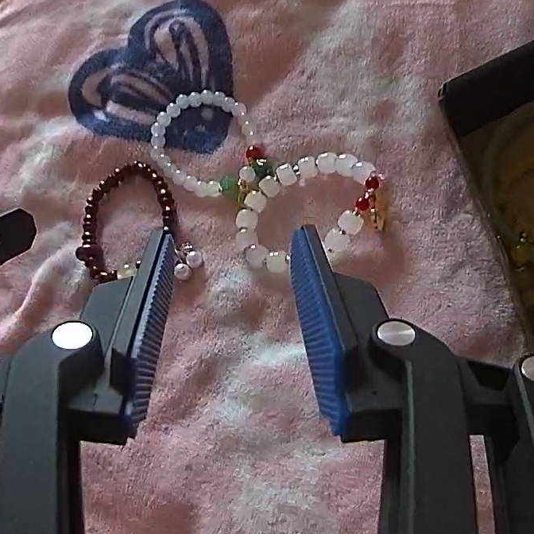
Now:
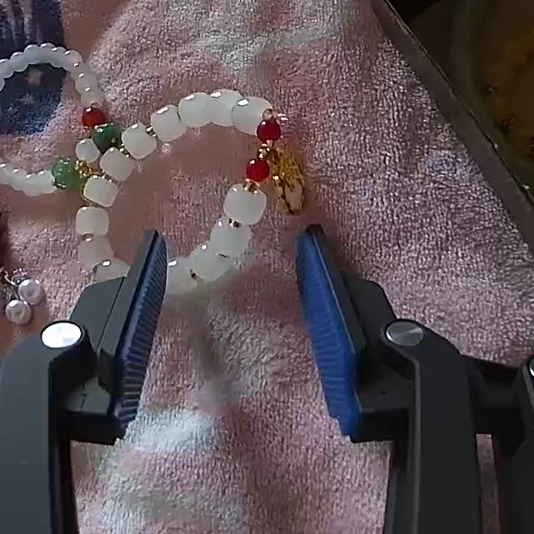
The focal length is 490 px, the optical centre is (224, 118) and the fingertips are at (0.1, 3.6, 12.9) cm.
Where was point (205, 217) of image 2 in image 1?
[324, 226]
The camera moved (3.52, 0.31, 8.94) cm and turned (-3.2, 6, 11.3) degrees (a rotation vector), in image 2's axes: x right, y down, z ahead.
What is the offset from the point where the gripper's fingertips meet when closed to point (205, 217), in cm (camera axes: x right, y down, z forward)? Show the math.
Same point in image 1: (324, 226)
Lens distortion: too large to triangulate
Depth ≈ 13.0 cm
Right of the camera = (x - centre x) · depth / focal length = (205 - 224) · 13.0 / 490 = -0.5 cm
Down from the camera = (y - centre y) · depth / focal length = (217 - 118) · 13.0 / 490 = 2.6 cm
From the fingertips = (right, down, depth) - fingertips = (-0.5, 2.6, 13.0) - (0.1, 3.6, 12.9) = (-0.6, -1.0, 0.1) cm
Between the fingers? yes
